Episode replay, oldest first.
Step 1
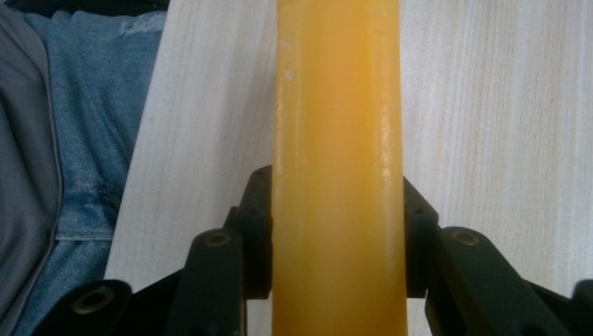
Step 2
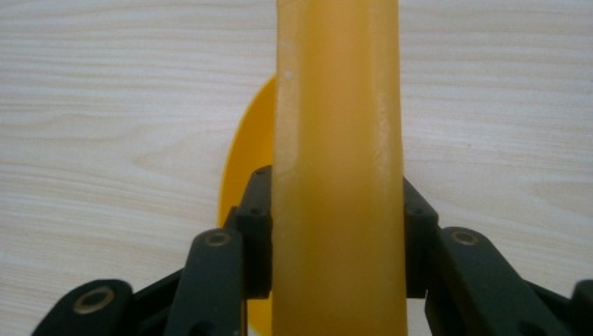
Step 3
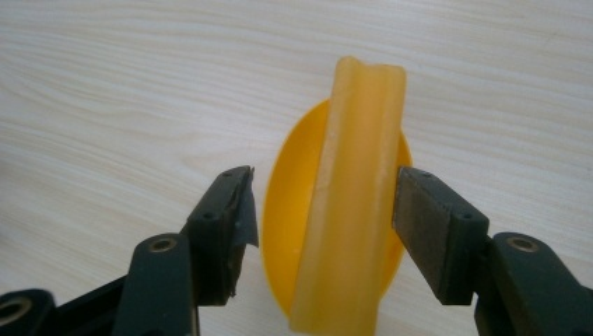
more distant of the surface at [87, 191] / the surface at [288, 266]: surface at [87, 191]
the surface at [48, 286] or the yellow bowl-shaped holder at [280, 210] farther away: surface at [48, 286]
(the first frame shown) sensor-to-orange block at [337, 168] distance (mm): 71
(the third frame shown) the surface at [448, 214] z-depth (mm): 72
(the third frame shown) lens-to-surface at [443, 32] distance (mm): 237
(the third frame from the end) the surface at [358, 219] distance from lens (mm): 70
